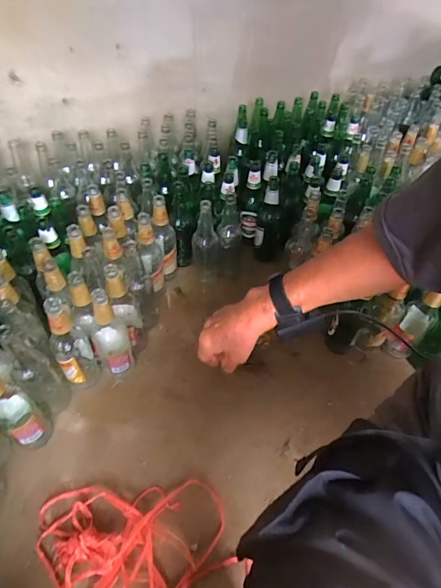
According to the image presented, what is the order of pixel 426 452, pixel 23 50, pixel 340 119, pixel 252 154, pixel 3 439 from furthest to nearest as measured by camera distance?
pixel 340 119 → pixel 252 154 → pixel 23 50 → pixel 3 439 → pixel 426 452

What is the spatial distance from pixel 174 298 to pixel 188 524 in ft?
1.829

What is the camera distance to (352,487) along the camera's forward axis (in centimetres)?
30.0

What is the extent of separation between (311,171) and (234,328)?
0.664 metres

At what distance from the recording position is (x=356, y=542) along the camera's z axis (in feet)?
0.832

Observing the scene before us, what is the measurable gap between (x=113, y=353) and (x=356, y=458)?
54.0cm

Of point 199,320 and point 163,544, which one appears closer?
point 163,544

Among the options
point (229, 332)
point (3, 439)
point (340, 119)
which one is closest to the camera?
point (229, 332)

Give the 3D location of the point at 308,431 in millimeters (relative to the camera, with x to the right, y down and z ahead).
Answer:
(191, 299, 805)

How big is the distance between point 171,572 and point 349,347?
0.594 metres

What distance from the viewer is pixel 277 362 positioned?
0.885 m

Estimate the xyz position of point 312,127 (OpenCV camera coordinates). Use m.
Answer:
(0.292, -0.529, 1.186)

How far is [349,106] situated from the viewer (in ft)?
4.320

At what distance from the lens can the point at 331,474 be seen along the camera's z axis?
30.3 centimetres

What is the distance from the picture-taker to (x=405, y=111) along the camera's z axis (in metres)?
1.405

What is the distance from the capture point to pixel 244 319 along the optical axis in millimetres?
506

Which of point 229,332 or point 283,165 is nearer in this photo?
point 229,332

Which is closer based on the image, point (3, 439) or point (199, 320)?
point (3, 439)

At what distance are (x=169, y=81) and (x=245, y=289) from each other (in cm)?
66.4

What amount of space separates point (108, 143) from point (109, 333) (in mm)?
621

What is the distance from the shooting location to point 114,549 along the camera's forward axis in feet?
1.969

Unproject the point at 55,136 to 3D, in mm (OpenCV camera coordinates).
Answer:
(-445, -423, 999)

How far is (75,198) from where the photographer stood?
3.325 ft
